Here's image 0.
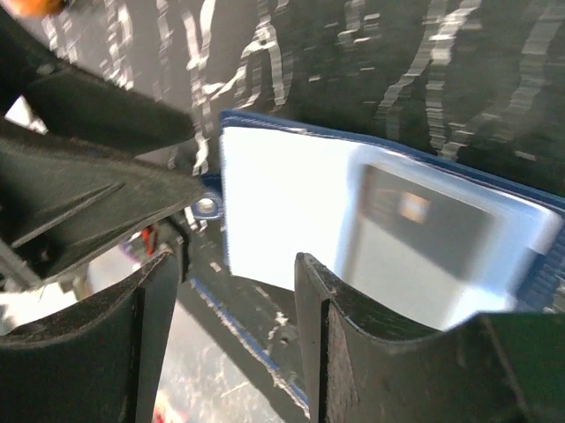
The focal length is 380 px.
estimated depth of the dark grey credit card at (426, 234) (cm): 16
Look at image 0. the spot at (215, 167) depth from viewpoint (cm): 27
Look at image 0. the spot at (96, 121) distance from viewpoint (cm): 20
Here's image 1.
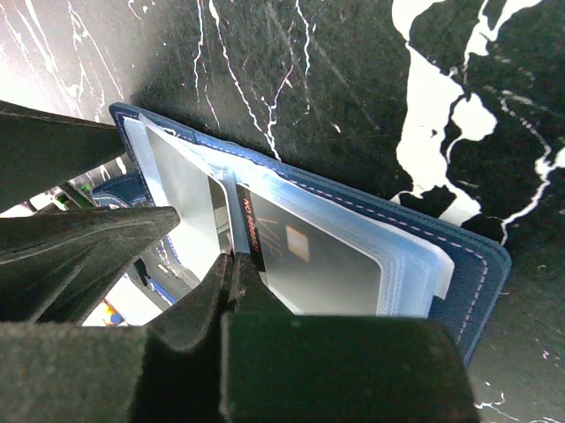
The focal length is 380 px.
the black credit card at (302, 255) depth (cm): 12
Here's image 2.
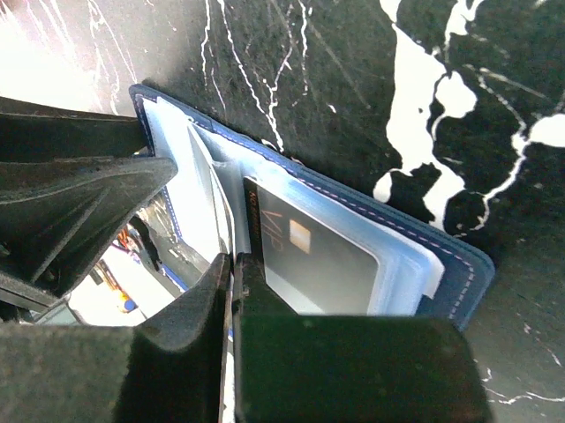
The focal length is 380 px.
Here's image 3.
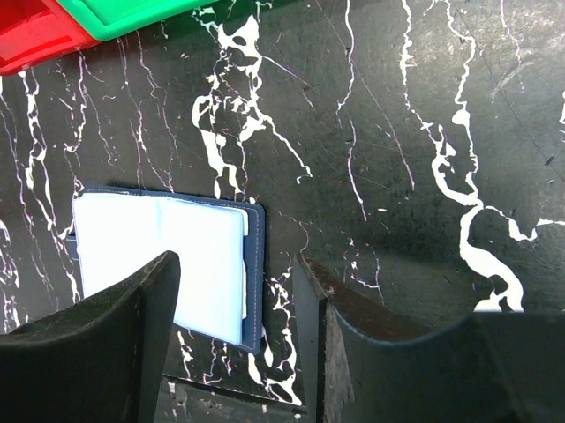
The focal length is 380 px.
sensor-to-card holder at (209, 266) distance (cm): 26
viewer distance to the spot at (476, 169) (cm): 18
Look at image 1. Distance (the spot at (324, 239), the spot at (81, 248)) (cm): 9
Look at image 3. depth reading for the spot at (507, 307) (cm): 19
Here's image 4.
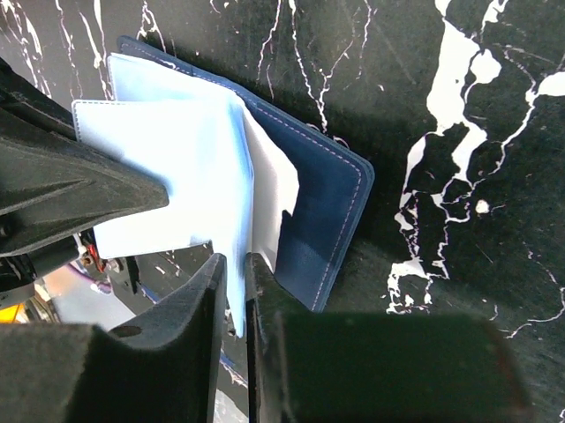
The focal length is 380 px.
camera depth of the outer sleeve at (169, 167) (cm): 16
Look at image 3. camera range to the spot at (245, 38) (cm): 22
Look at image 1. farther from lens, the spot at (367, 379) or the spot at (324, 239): spot at (324, 239)
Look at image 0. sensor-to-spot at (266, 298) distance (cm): 29
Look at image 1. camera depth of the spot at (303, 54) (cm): 9
